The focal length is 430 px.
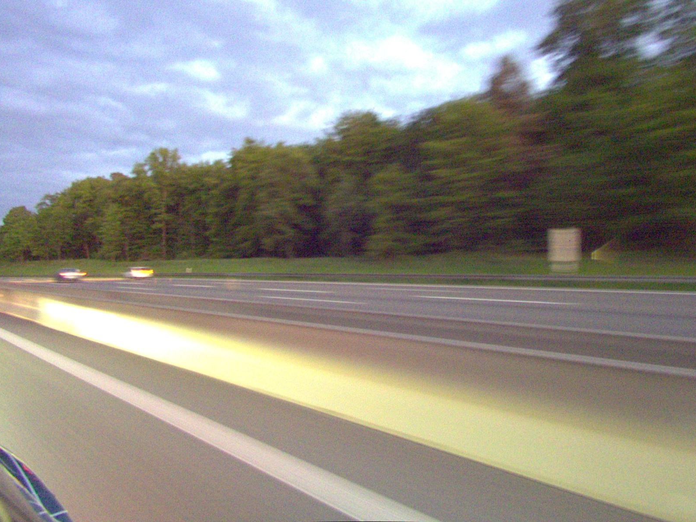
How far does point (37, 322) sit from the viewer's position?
11970 mm

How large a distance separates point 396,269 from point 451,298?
21.6m

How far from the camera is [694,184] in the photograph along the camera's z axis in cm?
2347

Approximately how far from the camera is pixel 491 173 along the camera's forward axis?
33981 millimetres

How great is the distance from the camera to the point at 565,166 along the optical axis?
30.8 meters

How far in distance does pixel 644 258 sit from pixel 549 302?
17270 millimetres

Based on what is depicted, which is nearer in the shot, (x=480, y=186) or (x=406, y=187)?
(x=480, y=186)

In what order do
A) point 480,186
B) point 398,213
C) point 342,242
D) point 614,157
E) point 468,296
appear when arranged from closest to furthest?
point 468,296 → point 614,157 → point 480,186 → point 398,213 → point 342,242

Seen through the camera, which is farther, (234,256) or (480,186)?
(234,256)

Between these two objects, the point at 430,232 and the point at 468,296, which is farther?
the point at 430,232

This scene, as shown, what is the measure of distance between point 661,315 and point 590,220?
2054 cm

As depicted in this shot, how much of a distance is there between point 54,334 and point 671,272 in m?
29.6

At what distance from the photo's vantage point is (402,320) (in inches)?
435

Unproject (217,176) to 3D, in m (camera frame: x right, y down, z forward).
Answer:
(-23.35, -14.75, 78.96)

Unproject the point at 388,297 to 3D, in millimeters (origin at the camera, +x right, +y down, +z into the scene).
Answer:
(1784, 1565, 19120)

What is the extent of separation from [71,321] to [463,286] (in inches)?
854

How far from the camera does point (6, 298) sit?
1554cm

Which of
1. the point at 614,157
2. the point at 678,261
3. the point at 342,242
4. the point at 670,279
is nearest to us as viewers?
the point at 670,279

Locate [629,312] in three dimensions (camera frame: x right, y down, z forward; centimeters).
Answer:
(786, 140, 1176)

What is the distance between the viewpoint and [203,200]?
79051 mm

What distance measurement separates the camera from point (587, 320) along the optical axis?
10455 mm

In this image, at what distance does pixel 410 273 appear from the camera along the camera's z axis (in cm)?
3136

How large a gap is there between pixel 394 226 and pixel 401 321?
30.5 meters
